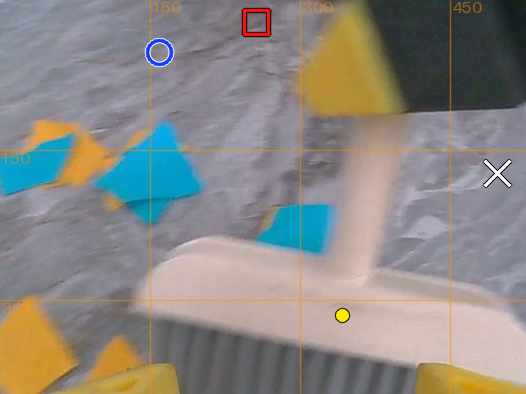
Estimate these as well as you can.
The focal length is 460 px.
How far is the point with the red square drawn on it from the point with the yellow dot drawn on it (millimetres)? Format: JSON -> {"estimate_mm": 404}
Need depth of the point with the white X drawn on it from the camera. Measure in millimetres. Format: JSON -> {"estimate_mm": 376}
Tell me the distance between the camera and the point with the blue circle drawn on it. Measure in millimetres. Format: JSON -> {"estimate_mm": 466}
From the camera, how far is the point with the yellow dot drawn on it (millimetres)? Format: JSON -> {"estimate_mm": 170}
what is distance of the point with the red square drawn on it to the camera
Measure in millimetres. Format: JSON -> {"estimate_mm": 499}
